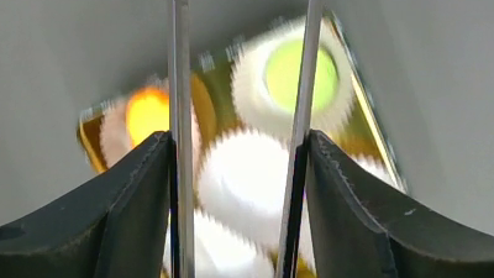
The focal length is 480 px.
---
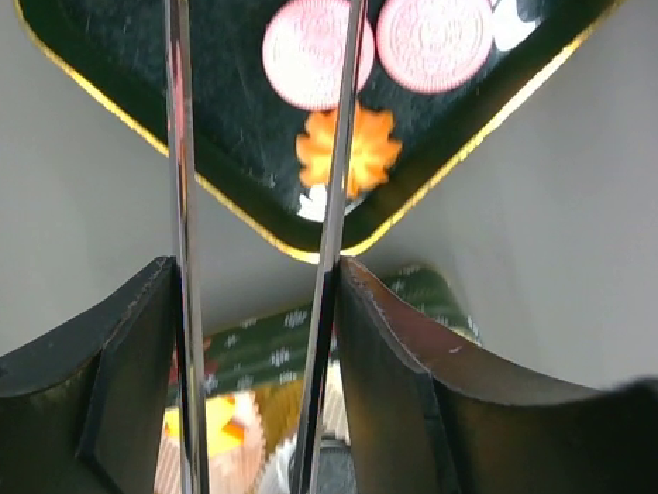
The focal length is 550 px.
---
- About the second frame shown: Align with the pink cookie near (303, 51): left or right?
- Right
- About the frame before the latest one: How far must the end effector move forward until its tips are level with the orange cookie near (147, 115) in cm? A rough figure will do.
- Approximately 10 cm
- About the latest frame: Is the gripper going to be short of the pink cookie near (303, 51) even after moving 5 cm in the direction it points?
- Yep
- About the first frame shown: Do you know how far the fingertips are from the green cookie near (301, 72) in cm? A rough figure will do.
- Approximately 15 cm
